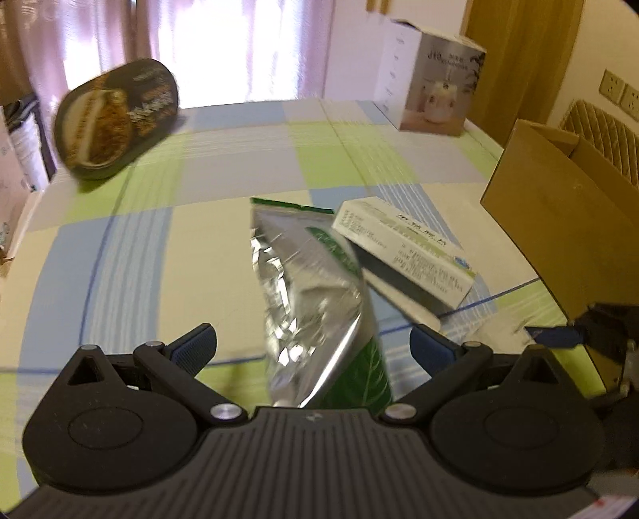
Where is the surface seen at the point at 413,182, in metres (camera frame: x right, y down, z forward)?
(0.125, -0.092, 0.357)

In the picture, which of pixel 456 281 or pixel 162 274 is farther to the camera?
pixel 162 274

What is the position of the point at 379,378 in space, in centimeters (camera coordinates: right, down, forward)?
(3.8, 7.3, 16.3)

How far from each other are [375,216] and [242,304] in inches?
4.88

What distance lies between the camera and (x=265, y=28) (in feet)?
3.19

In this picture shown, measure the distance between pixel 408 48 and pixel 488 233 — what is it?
0.31m

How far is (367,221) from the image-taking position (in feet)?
0.73

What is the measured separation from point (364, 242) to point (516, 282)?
19.0 centimetres

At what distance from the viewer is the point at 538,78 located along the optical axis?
1.862 feet

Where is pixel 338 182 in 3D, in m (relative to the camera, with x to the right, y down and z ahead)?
(0.027, -0.084, 0.337)

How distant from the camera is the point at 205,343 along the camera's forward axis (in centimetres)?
12.2

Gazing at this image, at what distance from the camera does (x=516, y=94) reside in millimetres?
603

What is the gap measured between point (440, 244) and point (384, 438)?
0.21 meters

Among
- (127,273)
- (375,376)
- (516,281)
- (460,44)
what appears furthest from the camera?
(460,44)

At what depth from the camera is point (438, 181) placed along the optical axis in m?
0.37

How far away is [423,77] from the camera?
0.38 m

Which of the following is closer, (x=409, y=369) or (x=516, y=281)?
(x=409, y=369)

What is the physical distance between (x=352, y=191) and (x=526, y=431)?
0.31m

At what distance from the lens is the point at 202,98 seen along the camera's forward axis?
44.30 inches

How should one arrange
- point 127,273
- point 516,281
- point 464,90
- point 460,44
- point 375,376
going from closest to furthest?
point 375,376, point 127,273, point 516,281, point 460,44, point 464,90

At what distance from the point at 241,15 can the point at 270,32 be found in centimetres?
15.0

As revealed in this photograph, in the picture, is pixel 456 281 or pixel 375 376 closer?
pixel 375 376

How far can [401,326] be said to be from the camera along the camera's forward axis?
0.22 metres
